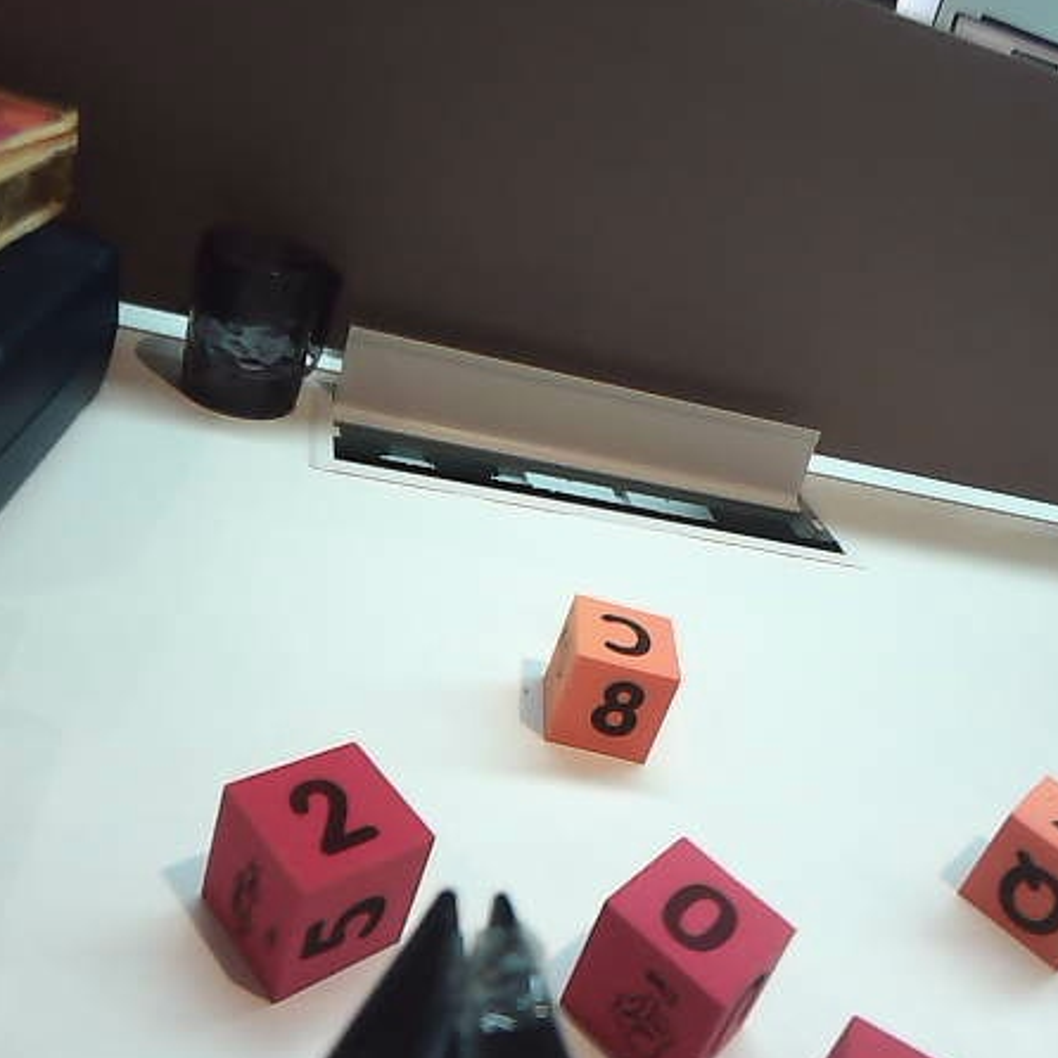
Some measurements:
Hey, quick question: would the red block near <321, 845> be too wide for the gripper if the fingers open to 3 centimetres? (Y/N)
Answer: Y
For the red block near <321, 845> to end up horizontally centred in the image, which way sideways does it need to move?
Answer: right
